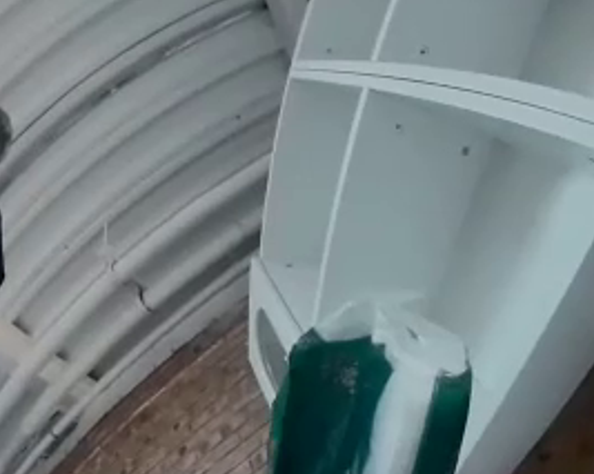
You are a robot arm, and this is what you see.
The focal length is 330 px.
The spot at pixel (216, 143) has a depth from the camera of 163.3 cm.
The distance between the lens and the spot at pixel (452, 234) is 53.3 cm.
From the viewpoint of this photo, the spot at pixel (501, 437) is 24.7 cm away.
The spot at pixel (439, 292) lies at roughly 57.3 cm from the camera.
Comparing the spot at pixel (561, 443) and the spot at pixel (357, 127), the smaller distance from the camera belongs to the spot at pixel (357, 127).
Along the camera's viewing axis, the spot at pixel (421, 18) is 37.1 cm out.
